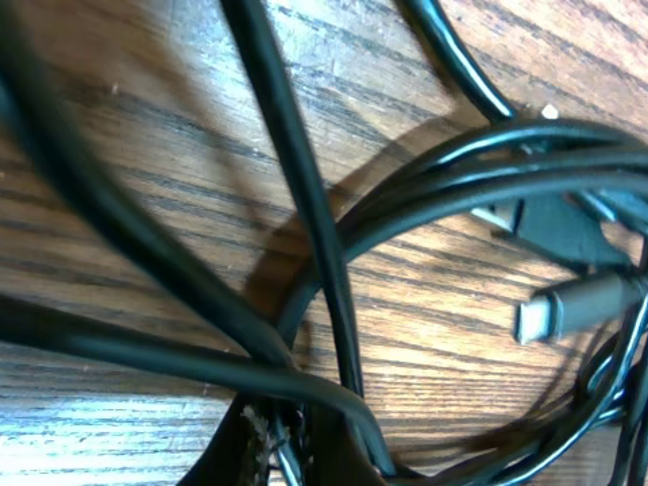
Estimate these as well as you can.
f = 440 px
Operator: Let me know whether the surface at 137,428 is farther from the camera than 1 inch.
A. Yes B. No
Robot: A
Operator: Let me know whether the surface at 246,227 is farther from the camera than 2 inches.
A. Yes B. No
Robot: A
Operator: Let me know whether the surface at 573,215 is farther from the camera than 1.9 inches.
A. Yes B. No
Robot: A
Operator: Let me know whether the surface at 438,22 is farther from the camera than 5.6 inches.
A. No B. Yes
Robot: A
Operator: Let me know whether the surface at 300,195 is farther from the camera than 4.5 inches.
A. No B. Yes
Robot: A
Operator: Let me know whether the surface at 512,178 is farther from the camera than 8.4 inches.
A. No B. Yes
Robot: A
